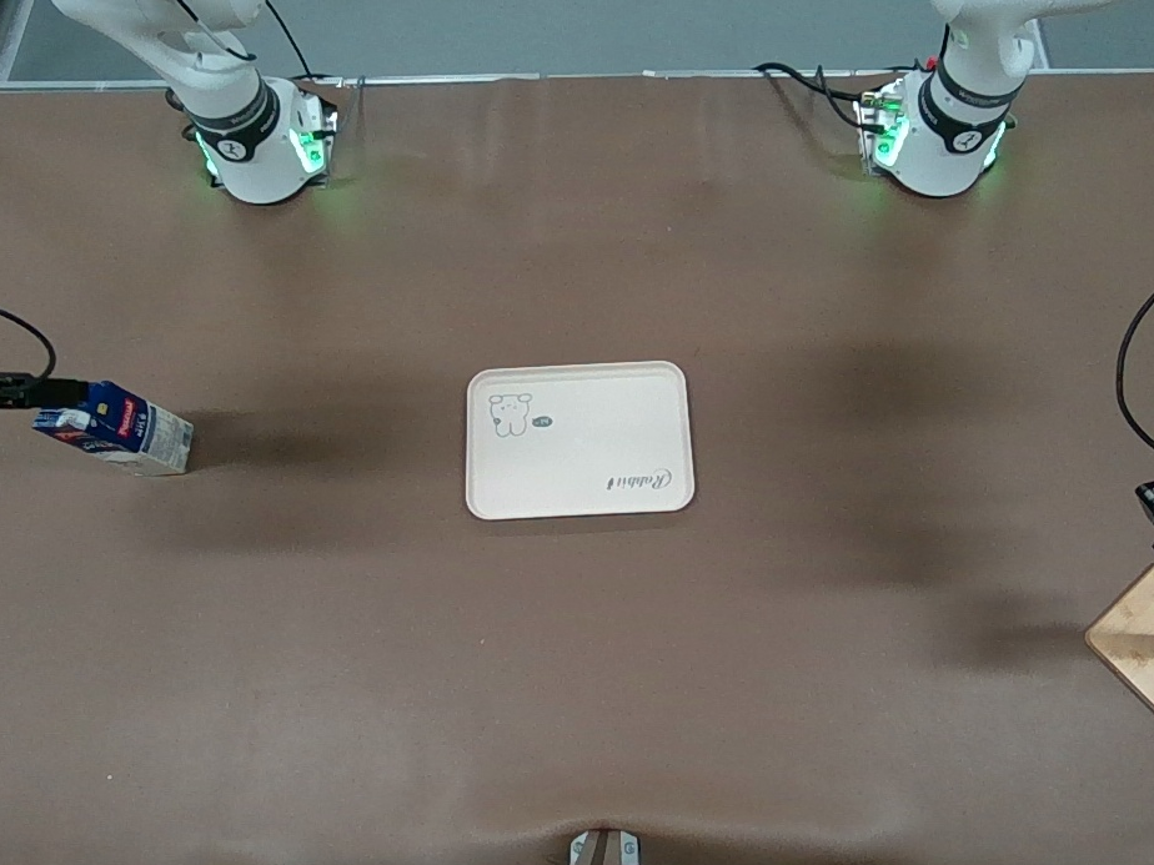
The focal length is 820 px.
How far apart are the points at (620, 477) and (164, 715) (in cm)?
64.5
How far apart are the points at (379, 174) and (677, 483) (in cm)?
68.6
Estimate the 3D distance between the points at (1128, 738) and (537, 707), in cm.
71.3
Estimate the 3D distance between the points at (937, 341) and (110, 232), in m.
1.257
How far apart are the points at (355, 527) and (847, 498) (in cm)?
65.9
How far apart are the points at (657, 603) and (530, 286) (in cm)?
50.4
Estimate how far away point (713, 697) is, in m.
1.011
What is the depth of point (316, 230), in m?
1.269
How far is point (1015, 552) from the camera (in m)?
1.067
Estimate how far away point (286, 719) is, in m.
1.016
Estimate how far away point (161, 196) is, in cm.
128.7
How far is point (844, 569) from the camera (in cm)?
106.5
